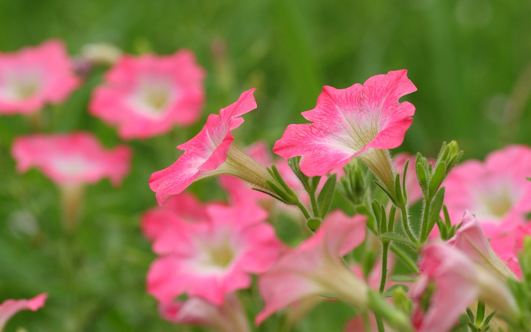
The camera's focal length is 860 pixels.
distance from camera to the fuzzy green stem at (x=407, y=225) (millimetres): 317
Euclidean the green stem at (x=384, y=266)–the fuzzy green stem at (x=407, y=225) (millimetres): 18
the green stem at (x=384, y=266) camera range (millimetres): 319
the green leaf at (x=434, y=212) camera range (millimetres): 315
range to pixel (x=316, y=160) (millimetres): 304
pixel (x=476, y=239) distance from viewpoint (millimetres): 301
